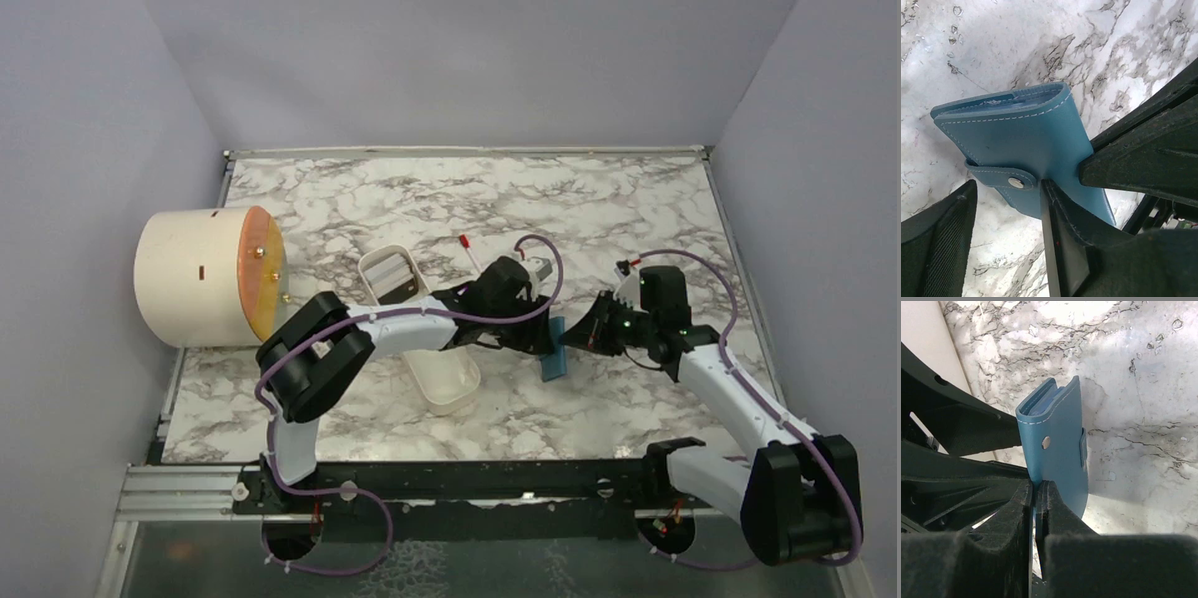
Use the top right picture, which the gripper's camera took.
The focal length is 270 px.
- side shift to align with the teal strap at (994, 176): 0.8 cm left
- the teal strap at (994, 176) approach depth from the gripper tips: 0.6 cm
